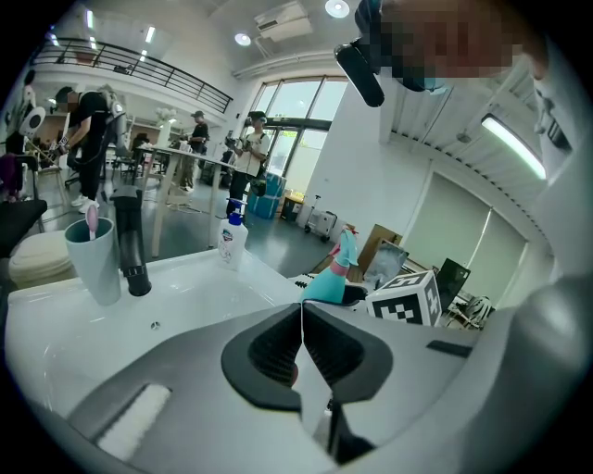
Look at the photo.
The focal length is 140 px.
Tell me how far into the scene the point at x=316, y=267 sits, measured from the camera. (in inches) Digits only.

68.7

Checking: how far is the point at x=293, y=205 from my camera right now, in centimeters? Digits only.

295.6

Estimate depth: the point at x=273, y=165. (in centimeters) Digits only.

372.1

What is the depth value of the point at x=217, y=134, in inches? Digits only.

170.8

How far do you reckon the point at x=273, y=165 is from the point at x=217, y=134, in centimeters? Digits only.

320.8

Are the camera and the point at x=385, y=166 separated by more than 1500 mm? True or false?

True.

